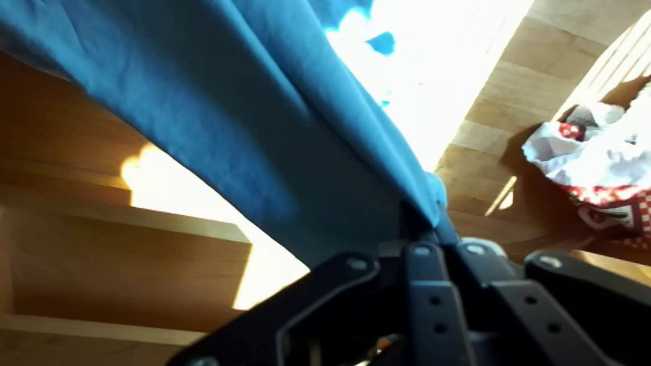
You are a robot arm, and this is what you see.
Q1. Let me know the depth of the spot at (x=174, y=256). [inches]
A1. 12.8 inches

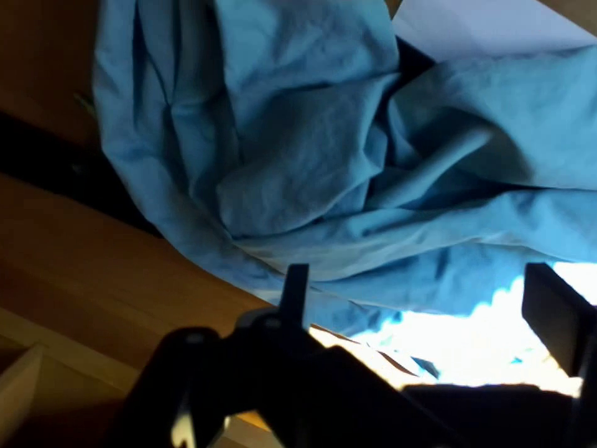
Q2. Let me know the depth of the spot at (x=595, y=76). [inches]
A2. 10.4 inches

